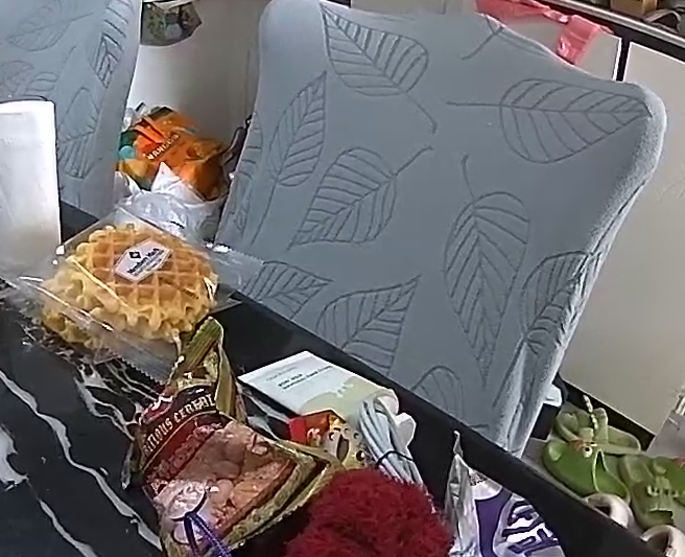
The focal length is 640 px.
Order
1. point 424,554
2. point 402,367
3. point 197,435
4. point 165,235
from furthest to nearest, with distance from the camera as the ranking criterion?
1. point 402,367
2. point 165,235
3. point 197,435
4. point 424,554

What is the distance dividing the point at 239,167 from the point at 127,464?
1.650 ft

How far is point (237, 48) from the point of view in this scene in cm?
237.7

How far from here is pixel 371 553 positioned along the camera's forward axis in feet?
0.610

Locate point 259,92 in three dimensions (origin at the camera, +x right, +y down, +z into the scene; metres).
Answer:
(-0.085, -0.212, 0.705)

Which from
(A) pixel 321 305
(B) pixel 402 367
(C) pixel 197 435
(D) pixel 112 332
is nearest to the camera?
(C) pixel 197 435

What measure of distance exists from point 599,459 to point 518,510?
134.2cm

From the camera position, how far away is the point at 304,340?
41.5 cm

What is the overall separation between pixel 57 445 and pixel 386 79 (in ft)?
1.653

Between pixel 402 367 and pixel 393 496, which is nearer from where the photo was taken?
pixel 393 496

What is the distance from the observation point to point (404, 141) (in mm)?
637

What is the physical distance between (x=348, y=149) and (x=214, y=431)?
1.534 feet

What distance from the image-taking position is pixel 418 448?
340 millimetres

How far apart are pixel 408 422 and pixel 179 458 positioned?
123 mm

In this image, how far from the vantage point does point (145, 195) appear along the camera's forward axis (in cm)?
186.5

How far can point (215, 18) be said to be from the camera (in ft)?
7.443

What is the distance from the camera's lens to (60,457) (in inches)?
11.14

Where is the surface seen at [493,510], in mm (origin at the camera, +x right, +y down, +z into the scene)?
(67, 93, 253)

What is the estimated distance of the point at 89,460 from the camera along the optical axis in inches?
11.24

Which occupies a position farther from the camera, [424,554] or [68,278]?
[68,278]

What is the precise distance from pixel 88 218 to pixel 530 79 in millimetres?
439

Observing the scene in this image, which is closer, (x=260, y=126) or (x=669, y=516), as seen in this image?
(x=260, y=126)

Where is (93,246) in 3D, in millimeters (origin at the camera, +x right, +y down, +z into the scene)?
(-145, -22, 360)
